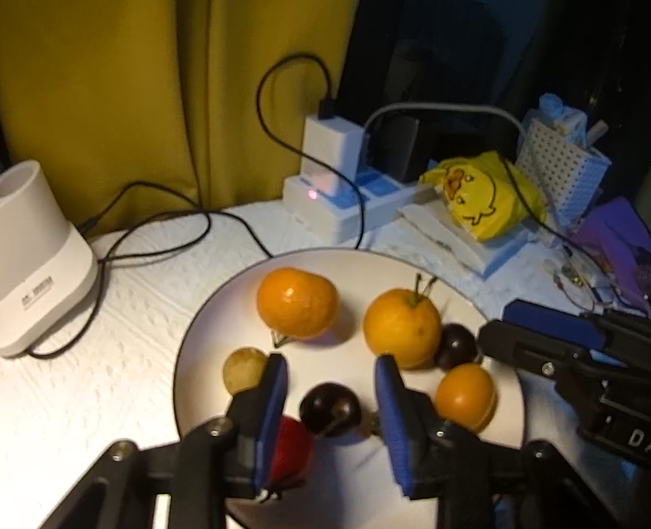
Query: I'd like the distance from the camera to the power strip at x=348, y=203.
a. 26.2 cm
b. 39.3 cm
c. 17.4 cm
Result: a. 26.2 cm
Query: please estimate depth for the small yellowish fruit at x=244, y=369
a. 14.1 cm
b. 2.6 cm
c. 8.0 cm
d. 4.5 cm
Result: a. 14.1 cm
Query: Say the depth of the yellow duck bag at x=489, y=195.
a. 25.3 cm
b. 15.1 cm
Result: a. 25.3 cm
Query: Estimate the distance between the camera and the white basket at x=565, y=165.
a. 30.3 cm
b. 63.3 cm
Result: a. 30.3 cm
